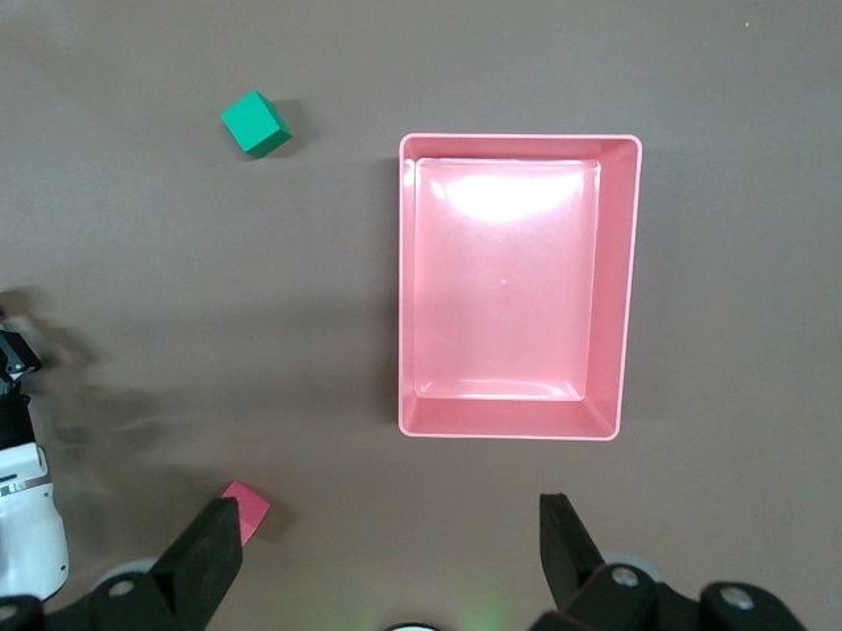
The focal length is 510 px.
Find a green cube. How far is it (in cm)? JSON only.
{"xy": [253, 118], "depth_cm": 56.0}
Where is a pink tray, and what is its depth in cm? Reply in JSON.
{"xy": [519, 222], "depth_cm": 61.6}
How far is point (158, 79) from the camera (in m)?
0.61
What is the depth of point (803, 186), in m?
0.59
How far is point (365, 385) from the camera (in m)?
0.67
